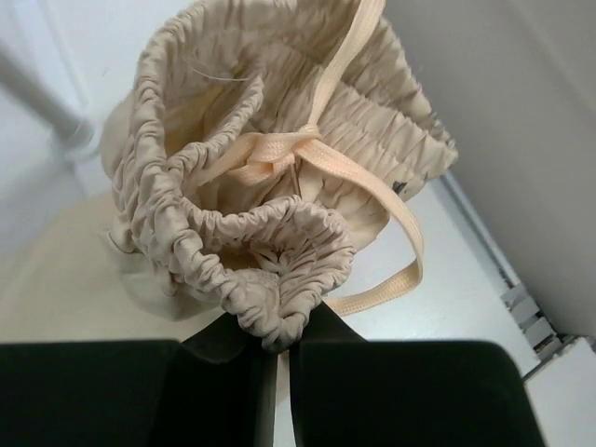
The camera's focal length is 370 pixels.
Let me know the depth of the spot at 115,36.
=> 41.1 cm
Let me know the depth of the spot at 496,224.
=> 45.8 cm
Let me know the depth of the spot at 505,138.
=> 39.0 cm
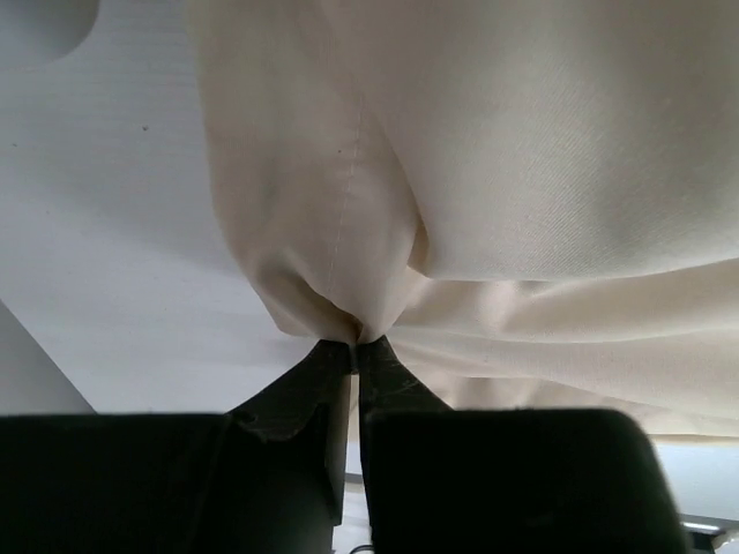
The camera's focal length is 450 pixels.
Let me know the depth of the spot at 441,36.
=> 8.6 cm
Let me know the depth of the spot at 231,165.
=> 11.6 cm
Let me know the depth of the spot at 428,291.
=> 13.6 cm
